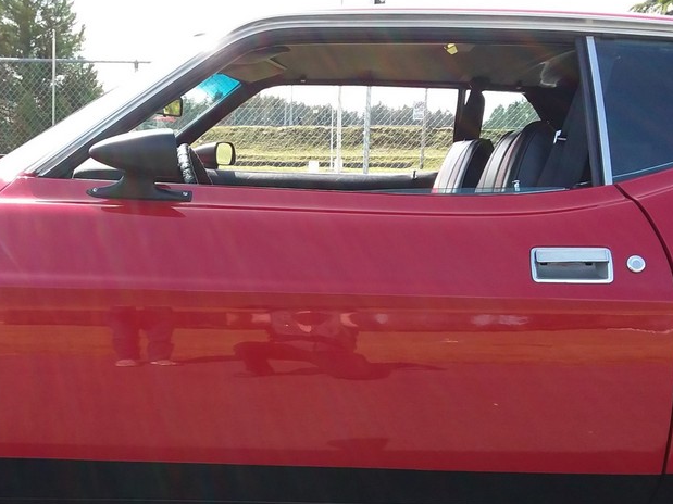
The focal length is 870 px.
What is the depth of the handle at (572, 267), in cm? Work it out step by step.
Opposite edges: (531, 265), (613, 265)
Actual size ≈ 14.4 cm
Size in the image = 613 - 531 = 82 px
Depth = focal length × actual size / size in the image = 870 × 14.4 / 82 = 152.8 cm
